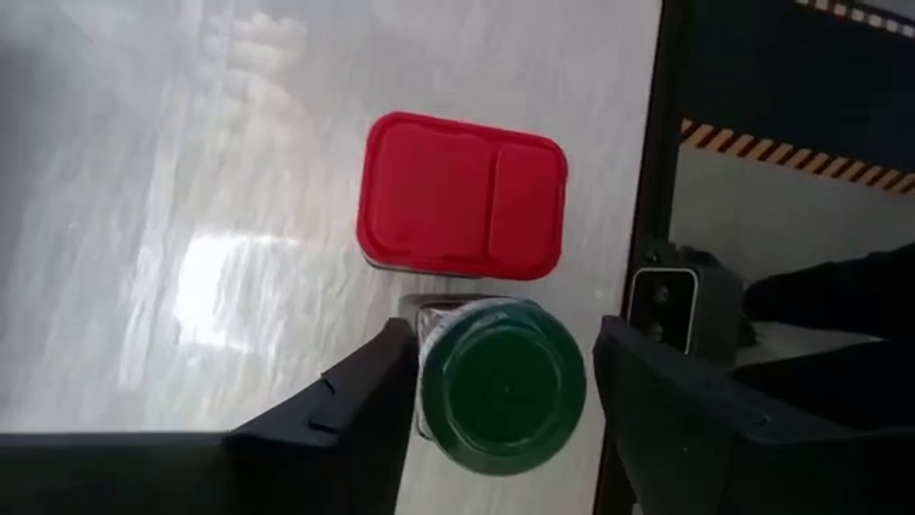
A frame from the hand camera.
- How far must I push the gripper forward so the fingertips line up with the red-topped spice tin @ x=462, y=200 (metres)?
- approximately 0.037 metres
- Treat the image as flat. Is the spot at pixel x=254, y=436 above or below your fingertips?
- below
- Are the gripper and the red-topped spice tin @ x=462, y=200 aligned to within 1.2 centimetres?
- no
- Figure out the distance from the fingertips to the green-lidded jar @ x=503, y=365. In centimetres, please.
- approximately 0.6 centimetres
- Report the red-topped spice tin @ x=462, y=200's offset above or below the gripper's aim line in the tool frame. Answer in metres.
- up 0.026 metres
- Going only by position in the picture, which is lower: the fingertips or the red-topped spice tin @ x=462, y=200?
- the fingertips
